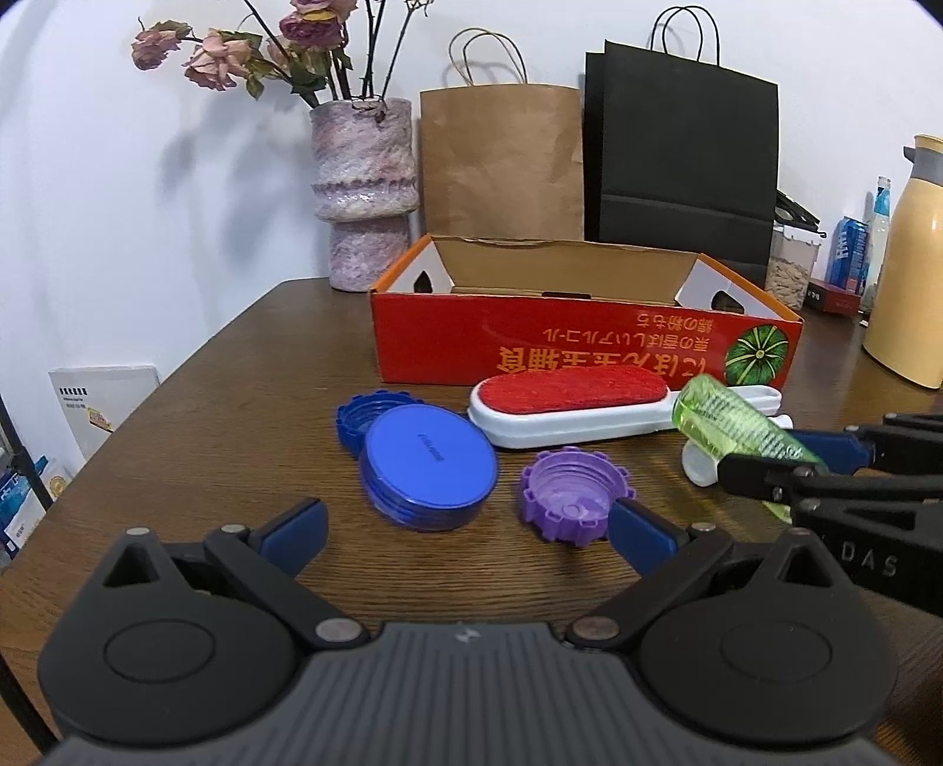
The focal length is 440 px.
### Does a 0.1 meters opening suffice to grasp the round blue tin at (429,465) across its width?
Yes

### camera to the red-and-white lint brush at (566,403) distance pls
The camera is 24.8 centimeters from the red-and-white lint brush at (566,403).

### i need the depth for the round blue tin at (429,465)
Roughly 19.9 centimeters from the viewpoint.

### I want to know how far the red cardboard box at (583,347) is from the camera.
Roughly 29.6 centimeters.

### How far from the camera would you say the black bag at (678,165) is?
43.9 centimeters.

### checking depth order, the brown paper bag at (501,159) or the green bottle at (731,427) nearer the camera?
The green bottle, it seems.

